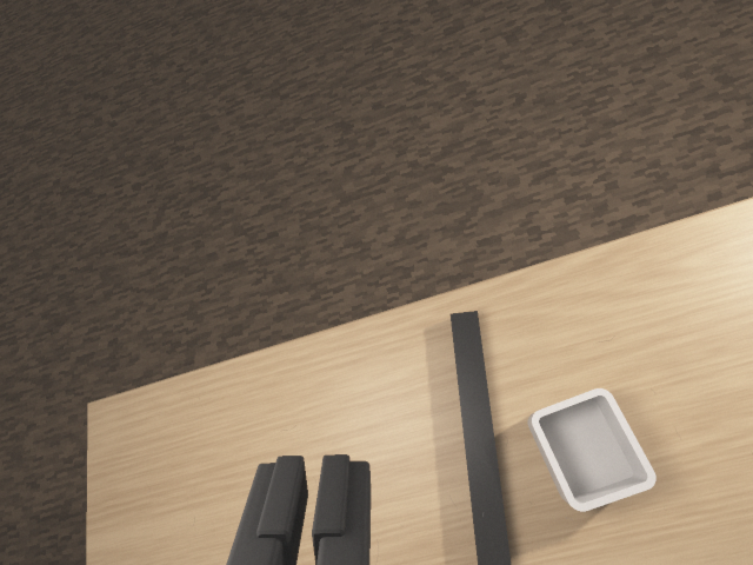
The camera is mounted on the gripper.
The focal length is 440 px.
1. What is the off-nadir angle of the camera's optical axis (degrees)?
23°
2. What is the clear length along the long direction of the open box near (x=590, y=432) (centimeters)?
6.4 cm
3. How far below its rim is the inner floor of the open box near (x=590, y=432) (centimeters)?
3.6 cm
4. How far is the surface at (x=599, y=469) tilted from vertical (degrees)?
90°
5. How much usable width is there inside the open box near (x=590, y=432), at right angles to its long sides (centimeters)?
5.4 cm
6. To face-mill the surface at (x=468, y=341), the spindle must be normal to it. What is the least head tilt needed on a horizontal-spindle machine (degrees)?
90°
